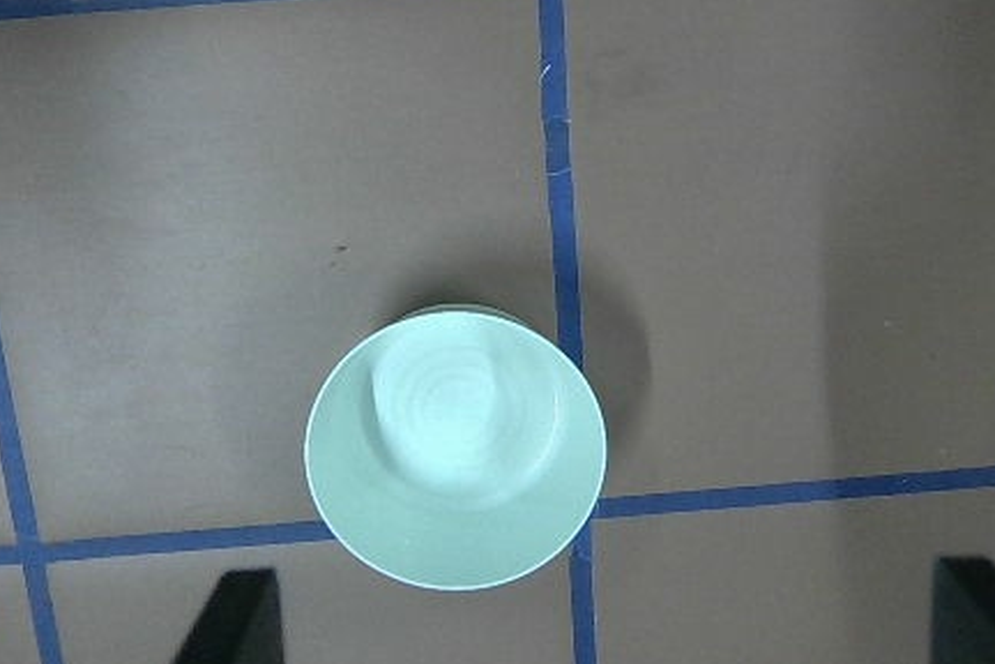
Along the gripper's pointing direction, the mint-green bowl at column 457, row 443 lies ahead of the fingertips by 0.302 m.
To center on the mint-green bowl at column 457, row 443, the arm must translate left.
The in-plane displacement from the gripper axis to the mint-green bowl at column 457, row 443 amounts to 0.041 m to the left and 0.083 m down.
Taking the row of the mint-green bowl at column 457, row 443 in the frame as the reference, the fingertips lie below it.
